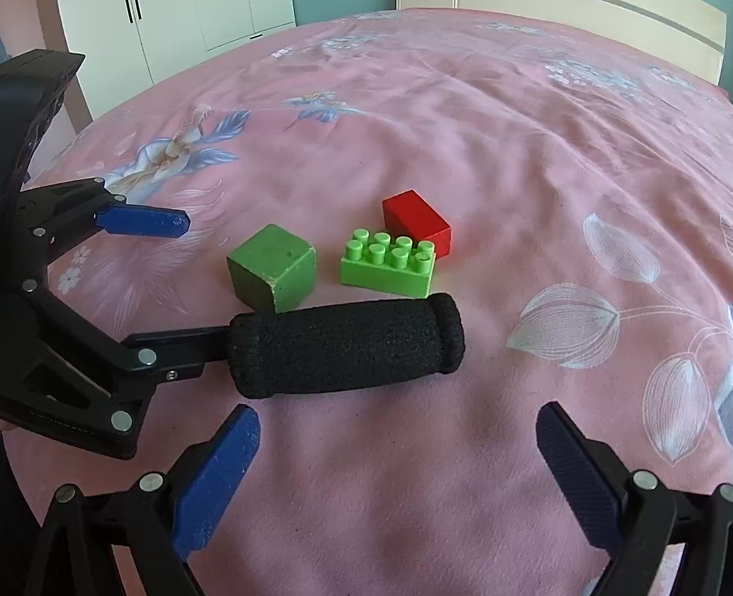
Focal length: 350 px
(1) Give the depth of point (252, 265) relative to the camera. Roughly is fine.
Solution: 144 mm
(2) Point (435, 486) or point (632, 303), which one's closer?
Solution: Point (435, 486)
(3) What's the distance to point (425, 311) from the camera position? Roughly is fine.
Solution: 122 mm
